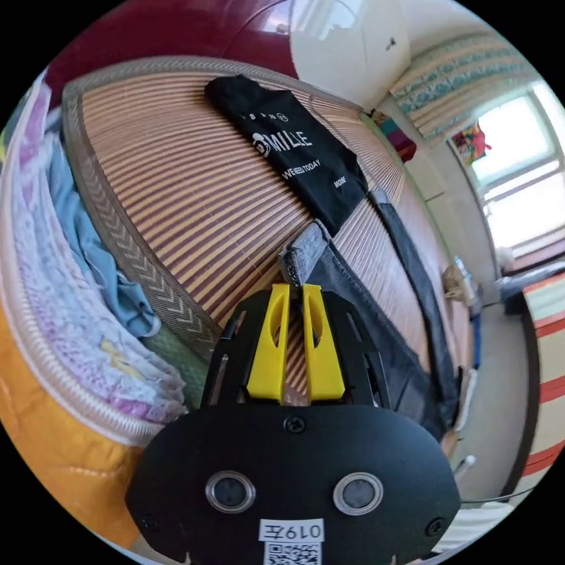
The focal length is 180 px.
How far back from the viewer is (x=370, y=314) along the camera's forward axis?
34.4 centimetres

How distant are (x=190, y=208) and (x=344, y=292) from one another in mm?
277

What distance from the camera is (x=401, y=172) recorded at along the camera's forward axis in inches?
41.19

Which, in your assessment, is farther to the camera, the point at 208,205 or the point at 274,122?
the point at 274,122

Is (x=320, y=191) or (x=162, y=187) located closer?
(x=162, y=187)

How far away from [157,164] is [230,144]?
138 mm

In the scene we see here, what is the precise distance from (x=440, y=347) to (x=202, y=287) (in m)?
0.906

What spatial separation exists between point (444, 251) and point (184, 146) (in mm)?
1996

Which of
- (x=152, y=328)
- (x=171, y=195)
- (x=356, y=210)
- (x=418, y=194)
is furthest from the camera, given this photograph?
(x=418, y=194)

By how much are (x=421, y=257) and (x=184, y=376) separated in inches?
36.94

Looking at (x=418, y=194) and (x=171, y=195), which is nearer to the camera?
(x=171, y=195)

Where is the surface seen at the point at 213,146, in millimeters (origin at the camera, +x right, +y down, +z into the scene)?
(-116, -222, 241)

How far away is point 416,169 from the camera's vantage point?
4.095 feet

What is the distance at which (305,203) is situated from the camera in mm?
330

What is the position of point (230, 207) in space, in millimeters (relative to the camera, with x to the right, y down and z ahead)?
(-74, -104, 238)

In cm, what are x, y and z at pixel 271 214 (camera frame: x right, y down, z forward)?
(-1.8, -10.8, 27.9)

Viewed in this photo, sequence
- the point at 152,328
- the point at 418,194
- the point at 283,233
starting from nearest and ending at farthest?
the point at 152,328
the point at 283,233
the point at 418,194

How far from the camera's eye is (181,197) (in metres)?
0.198

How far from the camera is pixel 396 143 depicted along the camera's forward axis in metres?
1.187

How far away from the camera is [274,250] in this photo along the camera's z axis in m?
0.266

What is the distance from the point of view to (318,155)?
1.266 ft

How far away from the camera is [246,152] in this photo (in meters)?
0.280
